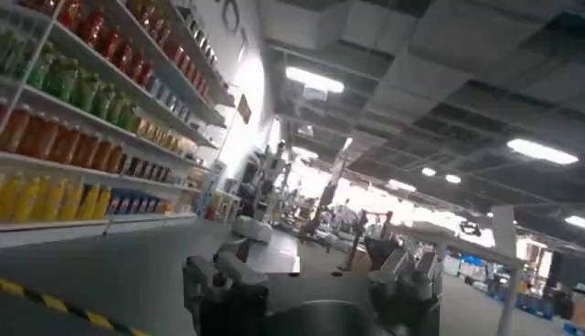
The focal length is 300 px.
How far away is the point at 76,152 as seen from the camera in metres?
1.80

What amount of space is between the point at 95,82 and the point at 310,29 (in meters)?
3.85

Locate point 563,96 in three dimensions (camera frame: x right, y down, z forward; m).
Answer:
(3.672, -1.065, 4.114)

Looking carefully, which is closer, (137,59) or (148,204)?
(137,59)

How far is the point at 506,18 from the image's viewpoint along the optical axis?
2.98 m

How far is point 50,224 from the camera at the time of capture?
1717mm

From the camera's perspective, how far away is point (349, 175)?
9212 millimetres

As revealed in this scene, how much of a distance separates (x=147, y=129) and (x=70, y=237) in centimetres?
100.3

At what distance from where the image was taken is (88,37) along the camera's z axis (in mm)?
1516

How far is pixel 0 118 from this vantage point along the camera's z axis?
1.23m

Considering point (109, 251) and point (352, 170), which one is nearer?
point (109, 251)

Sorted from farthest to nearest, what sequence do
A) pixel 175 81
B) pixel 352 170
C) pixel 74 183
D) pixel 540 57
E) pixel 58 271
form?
pixel 352 170 > pixel 540 57 > pixel 175 81 > pixel 74 183 > pixel 58 271

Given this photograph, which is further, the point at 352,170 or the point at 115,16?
the point at 352,170

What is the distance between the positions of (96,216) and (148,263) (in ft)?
1.76

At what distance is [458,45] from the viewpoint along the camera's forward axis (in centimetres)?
364.2

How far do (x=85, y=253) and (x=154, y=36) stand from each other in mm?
1465

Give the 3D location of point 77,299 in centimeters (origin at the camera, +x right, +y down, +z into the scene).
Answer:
(-87.3, 50.2, 119.4)

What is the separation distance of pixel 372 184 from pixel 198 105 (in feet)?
22.19

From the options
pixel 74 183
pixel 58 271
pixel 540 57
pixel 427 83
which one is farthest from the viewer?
pixel 427 83

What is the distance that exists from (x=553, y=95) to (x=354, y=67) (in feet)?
9.90

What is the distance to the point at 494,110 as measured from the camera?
4862mm

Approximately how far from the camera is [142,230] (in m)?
2.88

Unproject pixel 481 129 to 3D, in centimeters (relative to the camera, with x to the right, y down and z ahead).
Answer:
(350.2, -84.6, 568.2)
